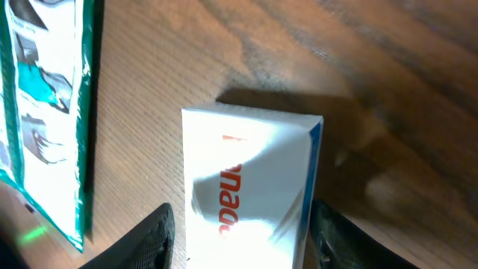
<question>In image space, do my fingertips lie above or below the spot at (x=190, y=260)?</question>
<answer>Above.</answer>
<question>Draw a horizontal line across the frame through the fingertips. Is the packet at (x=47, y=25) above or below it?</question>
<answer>Above.</answer>
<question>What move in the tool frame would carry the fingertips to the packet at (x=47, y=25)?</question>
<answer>4.3 inches left / 2.8 inches up / 3.1 inches forward.</answer>
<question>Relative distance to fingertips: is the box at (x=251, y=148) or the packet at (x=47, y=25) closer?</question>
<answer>The box.</answer>
